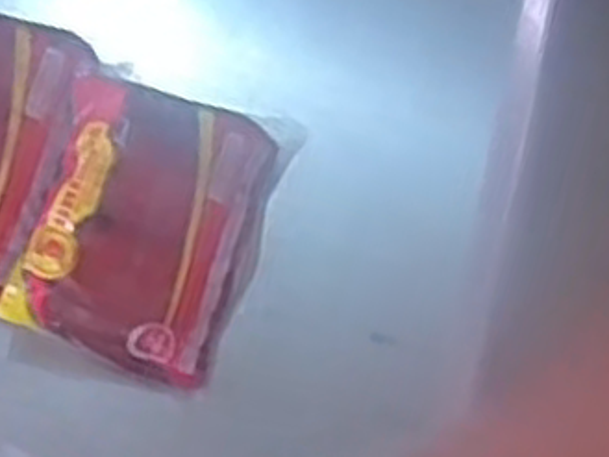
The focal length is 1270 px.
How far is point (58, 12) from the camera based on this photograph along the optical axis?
0.649 meters

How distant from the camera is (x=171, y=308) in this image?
578 mm

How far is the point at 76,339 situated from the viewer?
58.4 centimetres

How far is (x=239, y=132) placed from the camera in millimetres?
600

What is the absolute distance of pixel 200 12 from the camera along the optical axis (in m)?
0.662

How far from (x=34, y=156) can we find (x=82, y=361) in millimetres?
101

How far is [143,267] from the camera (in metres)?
0.578

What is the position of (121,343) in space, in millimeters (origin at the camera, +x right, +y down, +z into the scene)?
(-85, 53, 584)

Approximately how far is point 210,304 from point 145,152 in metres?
0.078

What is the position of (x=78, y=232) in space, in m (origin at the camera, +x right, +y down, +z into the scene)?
(-0.104, 0.002, 0.578)

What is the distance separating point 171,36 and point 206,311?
15.7 centimetres

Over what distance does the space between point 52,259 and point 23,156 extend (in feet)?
0.190

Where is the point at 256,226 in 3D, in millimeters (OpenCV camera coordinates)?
(-23, -1, 613)

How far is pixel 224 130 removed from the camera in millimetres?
596

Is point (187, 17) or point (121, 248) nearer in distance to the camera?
point (121, 248)

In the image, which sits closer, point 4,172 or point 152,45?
point 4,172

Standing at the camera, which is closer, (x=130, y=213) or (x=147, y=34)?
(x=130, y=213)

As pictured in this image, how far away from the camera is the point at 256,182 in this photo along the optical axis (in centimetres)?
61.2

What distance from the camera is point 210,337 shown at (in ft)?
1.960

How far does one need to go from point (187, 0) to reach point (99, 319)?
184mm

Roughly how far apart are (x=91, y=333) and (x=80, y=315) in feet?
0.035
